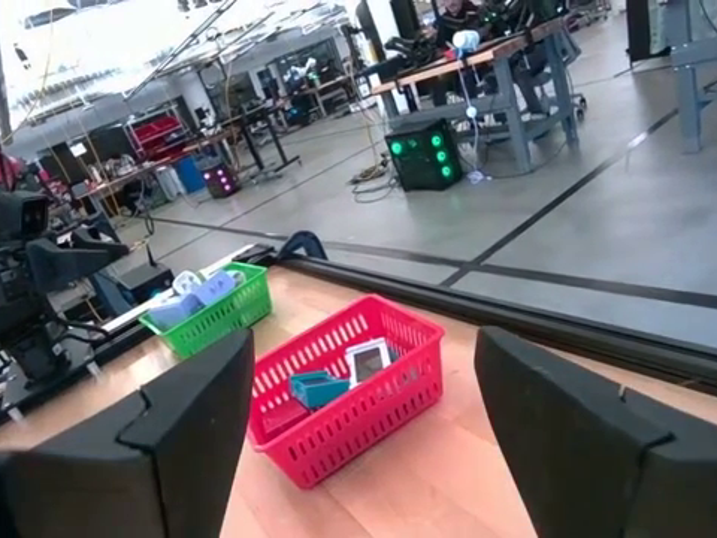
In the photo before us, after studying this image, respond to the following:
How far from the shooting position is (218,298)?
0.57 meters

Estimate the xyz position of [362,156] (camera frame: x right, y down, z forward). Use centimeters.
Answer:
(3.1, -122.6, 527.5)

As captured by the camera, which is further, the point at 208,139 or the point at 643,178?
the point at 208,139

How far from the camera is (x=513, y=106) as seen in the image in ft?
10.47

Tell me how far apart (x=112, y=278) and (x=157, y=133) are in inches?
141.05

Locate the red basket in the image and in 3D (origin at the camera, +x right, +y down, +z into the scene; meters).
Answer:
(350,392), at (-0.006, 0.081, 0.318)

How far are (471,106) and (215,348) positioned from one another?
3.54 metres

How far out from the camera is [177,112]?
17.771 ft

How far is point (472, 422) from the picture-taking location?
0.34 meters

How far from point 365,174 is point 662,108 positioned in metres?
2.35

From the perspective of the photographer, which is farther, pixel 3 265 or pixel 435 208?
pixel 435 208

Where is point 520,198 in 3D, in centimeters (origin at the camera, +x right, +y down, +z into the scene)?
(96.9, -42.8, 298.1)

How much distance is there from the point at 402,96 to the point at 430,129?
80.2cm

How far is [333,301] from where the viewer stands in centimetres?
58.9

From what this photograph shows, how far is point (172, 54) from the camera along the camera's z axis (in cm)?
491.6

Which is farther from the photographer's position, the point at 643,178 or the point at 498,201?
the point at 498,201

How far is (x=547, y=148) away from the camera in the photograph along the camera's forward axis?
11.903 feet

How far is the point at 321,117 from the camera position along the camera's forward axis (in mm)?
6232
